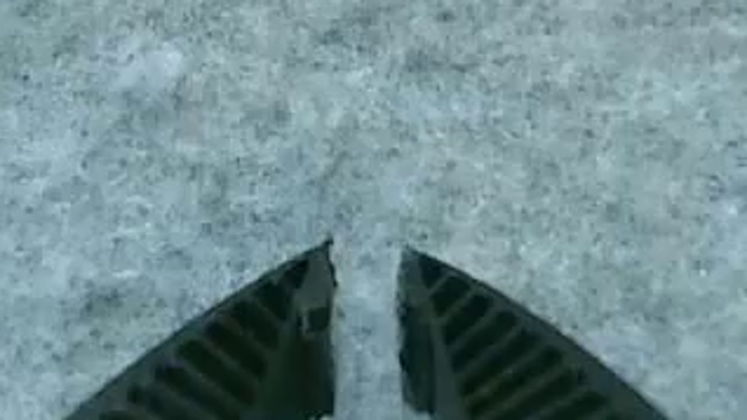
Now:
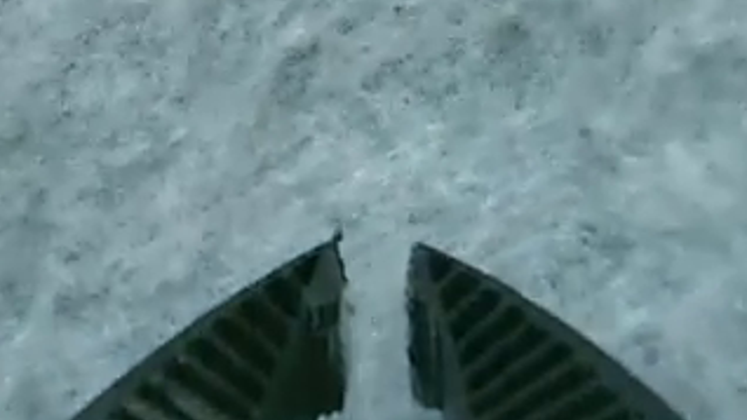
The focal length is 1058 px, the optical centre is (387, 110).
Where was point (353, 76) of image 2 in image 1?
out of view
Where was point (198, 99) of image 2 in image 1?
out of view
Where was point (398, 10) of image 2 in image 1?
out of view
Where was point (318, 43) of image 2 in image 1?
out of view
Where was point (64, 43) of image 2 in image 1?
out of view
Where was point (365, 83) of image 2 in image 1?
out of view
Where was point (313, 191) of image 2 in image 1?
out of view
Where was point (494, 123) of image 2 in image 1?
out of view
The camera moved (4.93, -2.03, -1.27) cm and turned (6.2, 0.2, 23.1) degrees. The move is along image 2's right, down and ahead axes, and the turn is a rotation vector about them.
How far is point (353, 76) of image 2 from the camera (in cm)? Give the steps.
Match in image 1: out of view, so can't triangulate
Depth by eye ≈ 13.9 cm
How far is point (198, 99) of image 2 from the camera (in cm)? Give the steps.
Match in image 1: out of view, so can't triangulate
Depth by eye ≈ 14.5 cm
